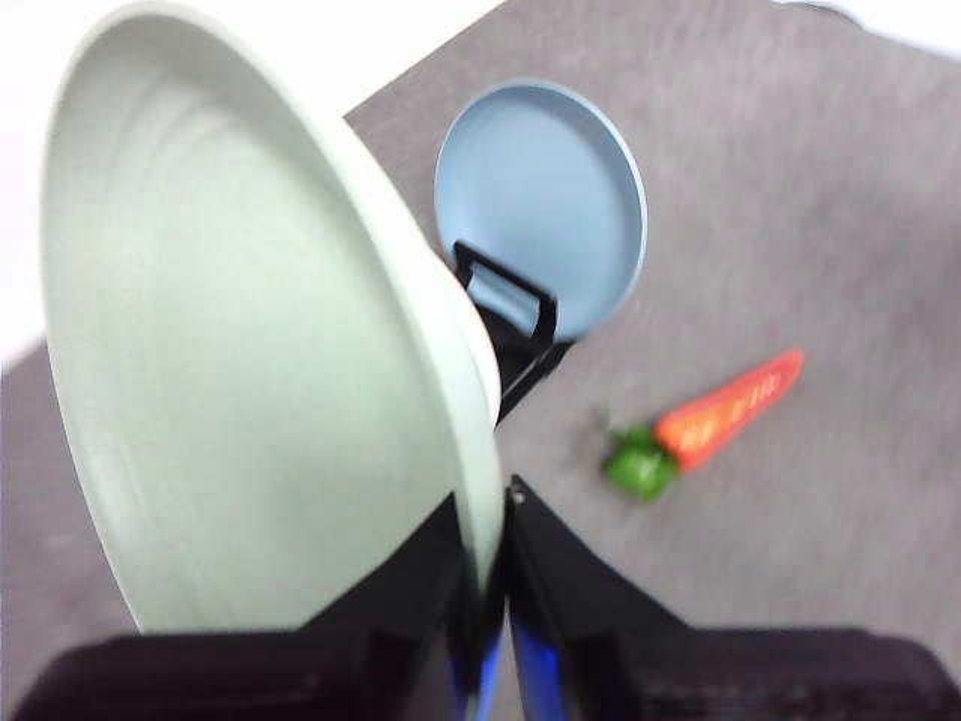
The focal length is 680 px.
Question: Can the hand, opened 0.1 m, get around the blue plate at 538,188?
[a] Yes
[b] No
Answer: [b] No

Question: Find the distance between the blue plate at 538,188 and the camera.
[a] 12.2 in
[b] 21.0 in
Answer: [b] 21.0 in

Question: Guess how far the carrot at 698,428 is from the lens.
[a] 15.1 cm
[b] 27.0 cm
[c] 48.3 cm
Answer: [c] 48.3 cm

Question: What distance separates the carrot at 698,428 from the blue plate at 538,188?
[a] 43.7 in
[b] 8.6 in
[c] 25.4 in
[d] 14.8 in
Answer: [b] 8.6 in

